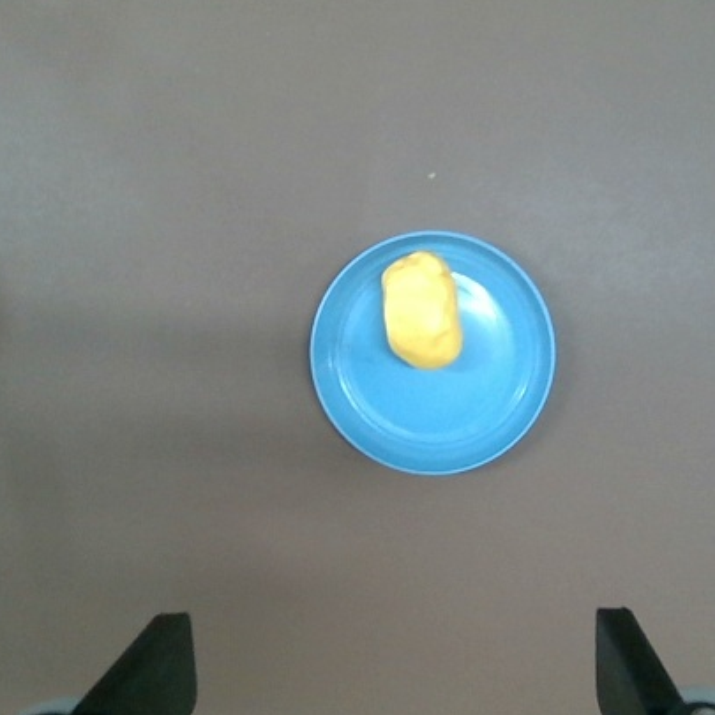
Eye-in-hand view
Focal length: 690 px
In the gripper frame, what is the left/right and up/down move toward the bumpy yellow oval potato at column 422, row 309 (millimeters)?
1 mm right; 66 mm up
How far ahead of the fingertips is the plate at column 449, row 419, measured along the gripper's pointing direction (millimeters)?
~404 mm
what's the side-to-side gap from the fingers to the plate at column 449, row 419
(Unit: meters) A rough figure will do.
0.02 m right
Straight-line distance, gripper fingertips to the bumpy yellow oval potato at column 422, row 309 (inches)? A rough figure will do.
~14 in
